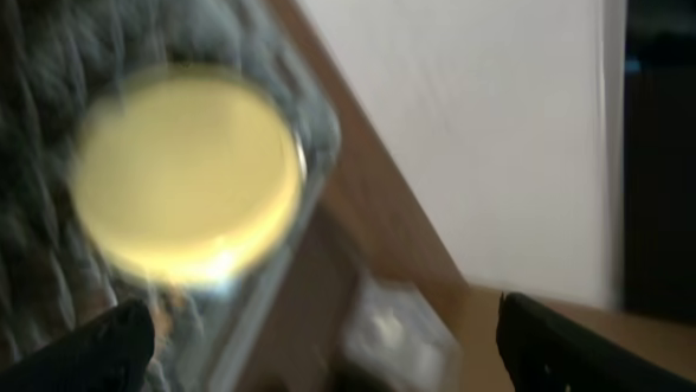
Q: If you want to line up with the yellow plate located at [187, 184], is it a left or a right move? Tell me briefly.
A: It's left for the yellow plate located at [187, 184].
Q: please estimate depth for the yellow plate located at [187, 184]
Tell me briefly.
A: The yellow plate located at [187, 184] sits about 0.294m away.
